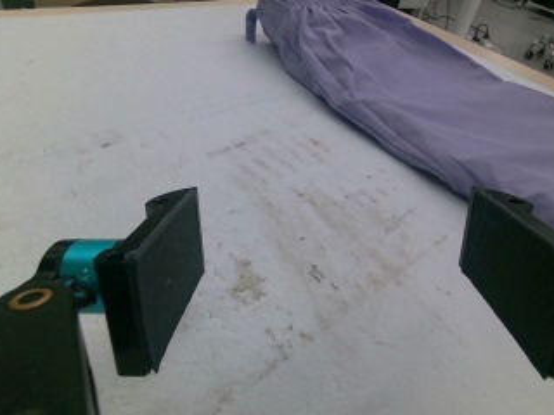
**Of the spot at pixel column 33, row 134 and the spot at pixel column 104, row 272, which sits deeper in the scene?**
the spot at pixel column 33, row 134

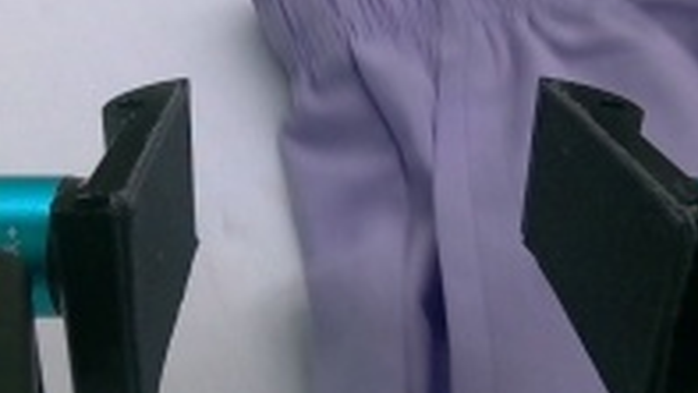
**Of the spot at pixel column 444, row 182 and the spot at pixel column 455, row 40, which sits deeper in the scene?**
the spot at pixel column 455, row 40

